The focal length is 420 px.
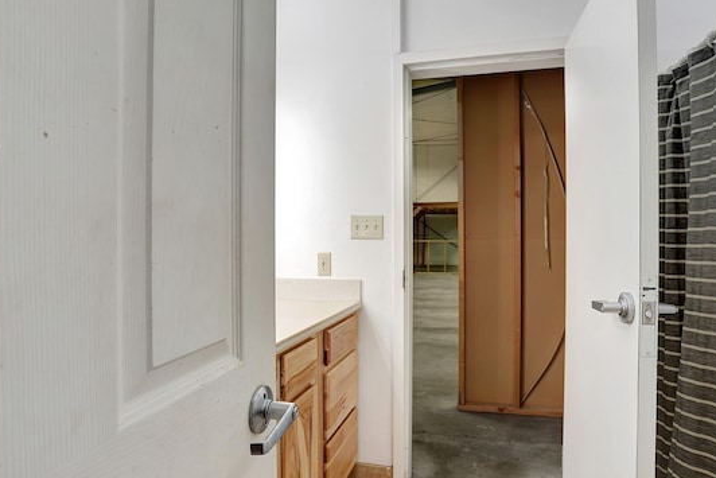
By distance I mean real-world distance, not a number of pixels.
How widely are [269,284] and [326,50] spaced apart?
1678 millimetres

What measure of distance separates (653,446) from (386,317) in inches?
44.0

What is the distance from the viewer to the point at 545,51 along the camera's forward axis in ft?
5.72

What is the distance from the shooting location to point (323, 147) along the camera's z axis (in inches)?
79.3

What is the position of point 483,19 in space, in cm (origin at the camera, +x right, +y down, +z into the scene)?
(56, -98, 184)

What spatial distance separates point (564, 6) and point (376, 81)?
861 millimetres

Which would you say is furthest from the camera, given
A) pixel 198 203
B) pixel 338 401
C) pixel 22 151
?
pixel 338 401

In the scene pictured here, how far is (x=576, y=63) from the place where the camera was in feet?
4.86

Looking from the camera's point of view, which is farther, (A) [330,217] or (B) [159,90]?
(A) [330,217]

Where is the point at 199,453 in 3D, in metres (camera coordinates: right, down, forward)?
(-0.17, 0.24, 0.47)

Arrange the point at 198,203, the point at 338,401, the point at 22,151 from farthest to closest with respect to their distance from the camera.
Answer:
the point at 338,401
the point at 198,203
the point at 22,151

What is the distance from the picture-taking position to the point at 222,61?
516mm

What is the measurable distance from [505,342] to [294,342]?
192 cm

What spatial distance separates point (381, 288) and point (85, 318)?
164 centimetres

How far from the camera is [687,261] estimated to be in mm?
1322

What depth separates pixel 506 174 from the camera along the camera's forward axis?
8.95 feet

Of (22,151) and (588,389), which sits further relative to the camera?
(588,389)

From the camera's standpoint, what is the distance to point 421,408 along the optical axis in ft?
9.29

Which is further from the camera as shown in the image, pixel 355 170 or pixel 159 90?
pixel 355 170

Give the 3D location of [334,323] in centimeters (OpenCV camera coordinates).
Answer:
(-9, 33, 164)

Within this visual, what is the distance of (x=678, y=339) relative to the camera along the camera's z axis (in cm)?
138

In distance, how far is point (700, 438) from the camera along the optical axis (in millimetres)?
1239

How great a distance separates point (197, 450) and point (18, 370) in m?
0.24
